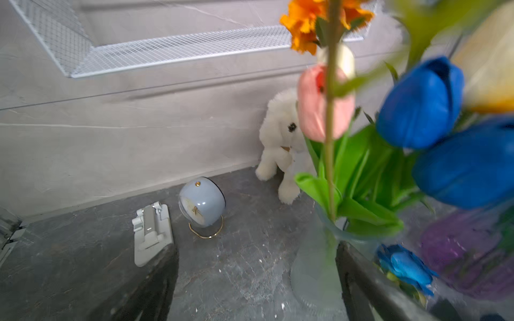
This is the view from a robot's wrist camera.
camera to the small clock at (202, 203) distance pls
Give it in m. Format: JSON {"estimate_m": 0.317}
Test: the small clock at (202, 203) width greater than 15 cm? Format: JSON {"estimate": false}
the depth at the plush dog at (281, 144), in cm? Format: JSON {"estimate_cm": 35.2}
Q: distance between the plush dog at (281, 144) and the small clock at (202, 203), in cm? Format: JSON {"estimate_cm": 17.9}
